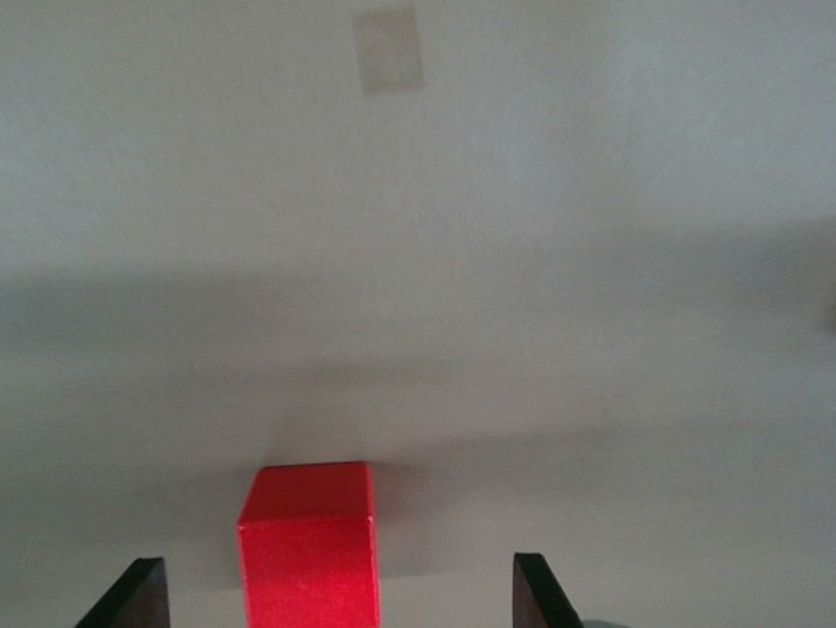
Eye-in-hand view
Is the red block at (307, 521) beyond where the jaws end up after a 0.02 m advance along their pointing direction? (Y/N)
Y.

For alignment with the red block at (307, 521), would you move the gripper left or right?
Left.

